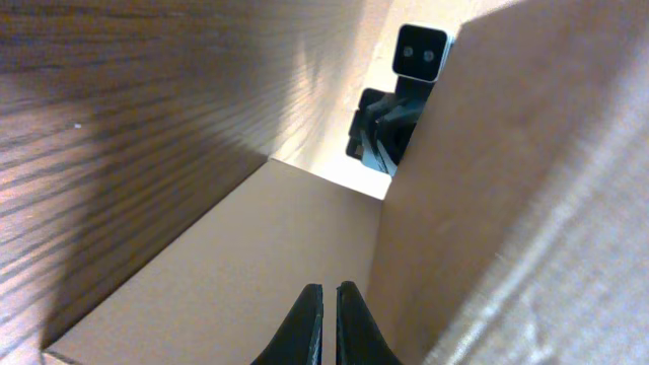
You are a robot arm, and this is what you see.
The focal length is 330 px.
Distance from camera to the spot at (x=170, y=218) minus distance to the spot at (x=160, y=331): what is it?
Around 3.8 centimeters.
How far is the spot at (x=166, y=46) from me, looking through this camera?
Around 10.7 centimeters.
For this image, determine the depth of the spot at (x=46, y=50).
Around 7.1 centimeters.
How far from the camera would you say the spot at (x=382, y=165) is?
Around 26.0 centimeters.
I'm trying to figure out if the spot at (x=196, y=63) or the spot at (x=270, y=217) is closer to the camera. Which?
The spot at (x=196, y=63).
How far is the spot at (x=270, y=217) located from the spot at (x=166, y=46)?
Around 11.4 centimeters.
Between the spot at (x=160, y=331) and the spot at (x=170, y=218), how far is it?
Around 5.4 centimeters.
